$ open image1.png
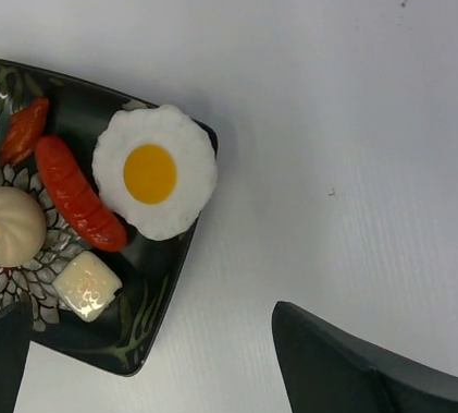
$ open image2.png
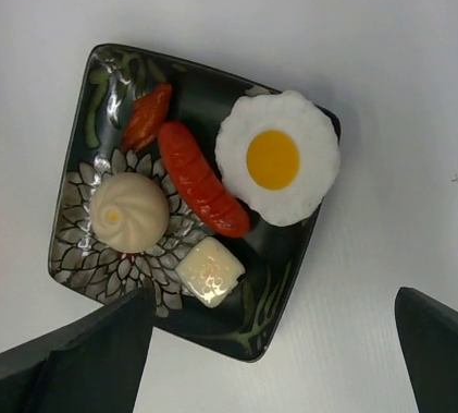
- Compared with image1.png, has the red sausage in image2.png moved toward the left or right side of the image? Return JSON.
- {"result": "right"}
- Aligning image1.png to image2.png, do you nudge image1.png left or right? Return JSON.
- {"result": "right"}
